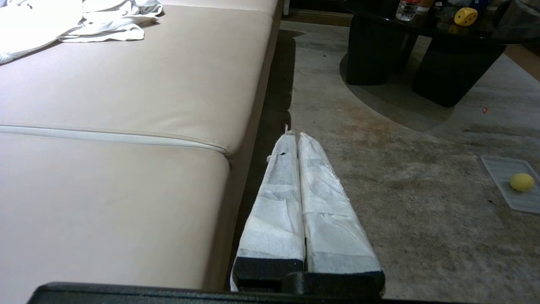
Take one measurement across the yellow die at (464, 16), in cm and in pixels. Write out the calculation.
Actual span ≈ 6.8 cm
Endpoints: (455, 14), (475, 19)
Span in the image = √((475 - 455)² + (19 - 14)²) = 21 px
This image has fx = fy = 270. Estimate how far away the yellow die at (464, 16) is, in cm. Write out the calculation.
Depth = focal length · actual span / span in the image = 270 · 6.8 / 21 = 87.4 cm
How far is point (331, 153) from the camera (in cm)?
108.4
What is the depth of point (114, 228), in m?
0.333
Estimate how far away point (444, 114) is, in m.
1.338
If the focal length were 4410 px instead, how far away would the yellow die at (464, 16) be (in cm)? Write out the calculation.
Depth = focal length · actual span / span in the image = 4410 · 6.8 / 21 = 1428.0 cm
